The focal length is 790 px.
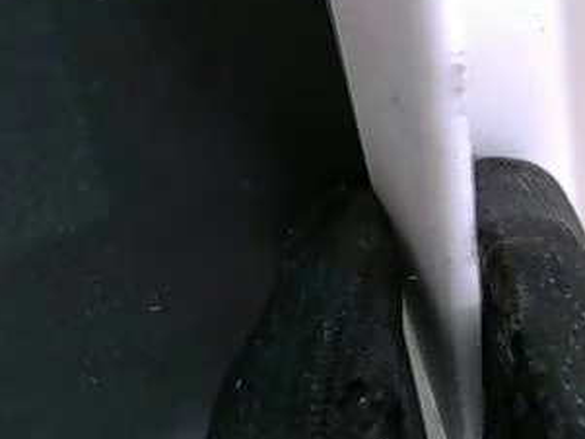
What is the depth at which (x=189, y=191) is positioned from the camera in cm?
10.2

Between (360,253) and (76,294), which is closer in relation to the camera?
(360,253)

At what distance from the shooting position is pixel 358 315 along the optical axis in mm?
68

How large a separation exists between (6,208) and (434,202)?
0.056 meters

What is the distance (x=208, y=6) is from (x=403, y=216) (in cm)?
3.5

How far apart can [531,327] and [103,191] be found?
57mm

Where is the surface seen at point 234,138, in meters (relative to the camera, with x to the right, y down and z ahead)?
(-0.007, -0.010, 0.099)

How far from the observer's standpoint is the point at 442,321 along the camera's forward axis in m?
0.075

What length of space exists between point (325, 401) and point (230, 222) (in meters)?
0.045

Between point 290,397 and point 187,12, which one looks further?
point 187,12

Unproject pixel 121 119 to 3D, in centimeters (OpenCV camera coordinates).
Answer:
(-2.0, -1.2, 9.6)

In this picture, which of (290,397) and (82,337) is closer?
(290,397)

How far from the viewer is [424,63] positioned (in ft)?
0.204

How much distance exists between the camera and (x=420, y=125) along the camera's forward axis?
0.219 feet

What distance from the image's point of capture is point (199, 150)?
9.9 centimetres

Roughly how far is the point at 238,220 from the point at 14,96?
0.031 m

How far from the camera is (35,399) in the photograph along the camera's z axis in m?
0.113

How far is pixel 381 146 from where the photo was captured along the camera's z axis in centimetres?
7.9

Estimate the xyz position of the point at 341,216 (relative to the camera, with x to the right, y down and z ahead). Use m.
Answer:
(0.005, 0.000, 0.079)

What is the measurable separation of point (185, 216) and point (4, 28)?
0.103 ft

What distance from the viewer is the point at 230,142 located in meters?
0.099
